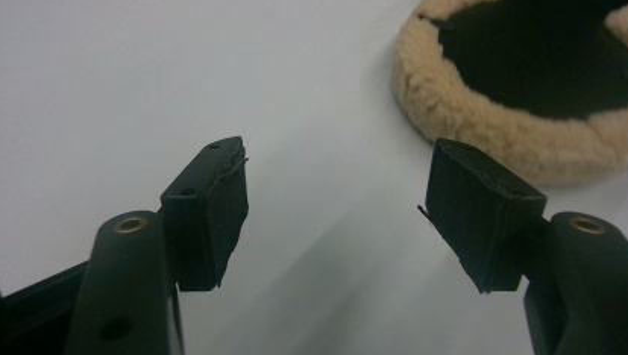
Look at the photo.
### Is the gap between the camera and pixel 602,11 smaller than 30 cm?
Yep

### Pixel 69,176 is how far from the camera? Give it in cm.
15.8

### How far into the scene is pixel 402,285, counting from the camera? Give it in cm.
12.7

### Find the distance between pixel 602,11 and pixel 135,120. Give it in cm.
25.1

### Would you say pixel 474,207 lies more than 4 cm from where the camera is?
Yep

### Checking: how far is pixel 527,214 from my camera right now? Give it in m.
0.073

